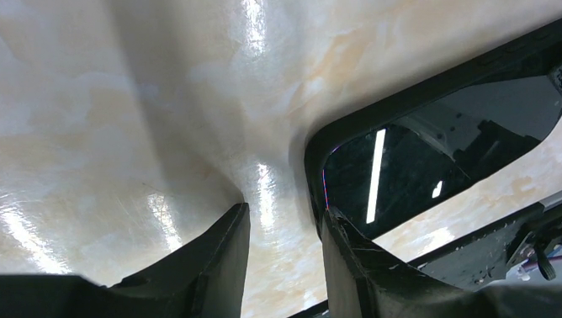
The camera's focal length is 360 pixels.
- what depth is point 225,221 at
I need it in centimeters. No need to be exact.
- roughly 12 centimeters
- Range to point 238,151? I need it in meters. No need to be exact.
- roughly 0.13 meters
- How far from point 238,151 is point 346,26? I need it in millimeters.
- roughly 56 millimeters
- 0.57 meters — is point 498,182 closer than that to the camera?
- yes
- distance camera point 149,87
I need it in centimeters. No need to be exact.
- roughly 10 centimeters
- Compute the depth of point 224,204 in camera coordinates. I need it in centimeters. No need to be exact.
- roughly 14 centimeters
